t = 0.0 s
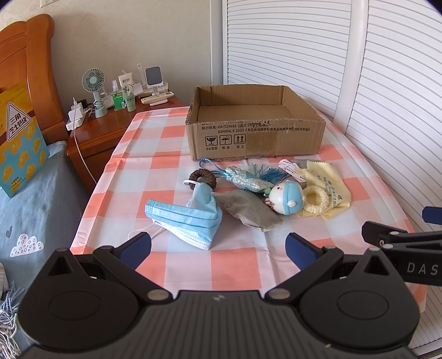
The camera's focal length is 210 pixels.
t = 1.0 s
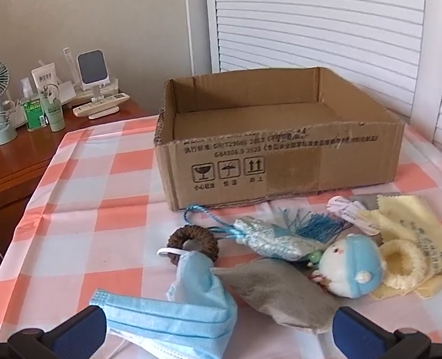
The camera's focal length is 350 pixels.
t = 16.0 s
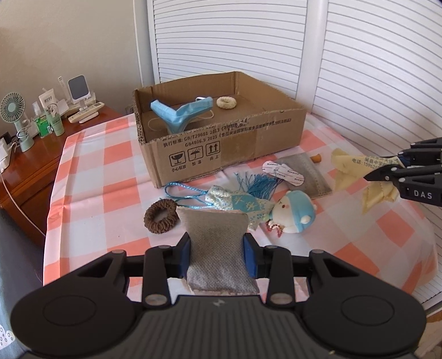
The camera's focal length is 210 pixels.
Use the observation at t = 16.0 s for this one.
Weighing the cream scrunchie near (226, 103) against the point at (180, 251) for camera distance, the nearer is the point at (180, 251).
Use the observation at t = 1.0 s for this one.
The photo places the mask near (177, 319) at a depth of 18.7 cm.
